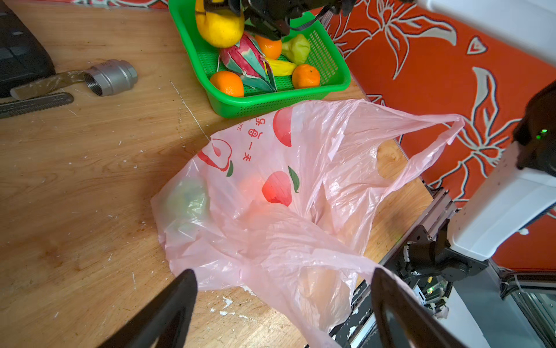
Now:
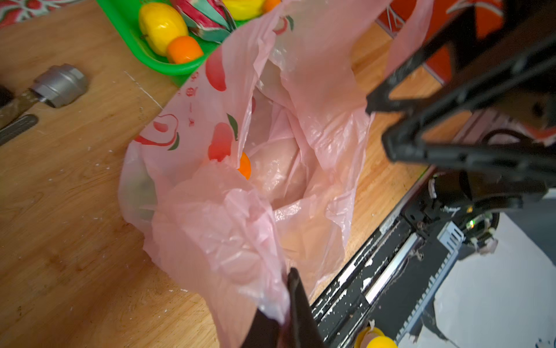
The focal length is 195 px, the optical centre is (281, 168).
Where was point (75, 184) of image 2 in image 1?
[97, 175]
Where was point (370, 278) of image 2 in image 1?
[355, 327]
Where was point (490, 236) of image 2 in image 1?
[443, 303]
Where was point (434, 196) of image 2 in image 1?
[408, 260]
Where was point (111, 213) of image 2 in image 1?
[129, 214]
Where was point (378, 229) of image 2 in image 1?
[364, 281]
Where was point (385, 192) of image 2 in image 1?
[371, 249]
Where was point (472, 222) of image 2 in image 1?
[431, 288]
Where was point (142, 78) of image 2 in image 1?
[186, 93]
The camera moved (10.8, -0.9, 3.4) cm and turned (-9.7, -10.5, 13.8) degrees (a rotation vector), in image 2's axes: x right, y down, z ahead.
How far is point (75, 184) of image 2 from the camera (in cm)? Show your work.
Same point in image 1: (97, 175)
Lens distortion: small
Corrected for the turn = (97, 175) rotated by (9.7, 10.5, -13.8) degrees = (158, 177)
Parallax in x = 158 - 75 = 83 px
Pixels from centre = 158 - 281 = -123 px
Depth = (focal length · move right - pixels from centre · move ahead) / parallax = (195 · 10.8 - (-123) · 3.4) / 83 = (2106 - (-418.2)) / 83 = 2524.2 / 83 = 30.4 cm
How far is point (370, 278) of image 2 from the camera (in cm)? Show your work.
Same point in image 1: (355, 327)
Lens distortion: small, but non-square pixels can throw off triangulation
Depth by eye ≈ 32.6 cm
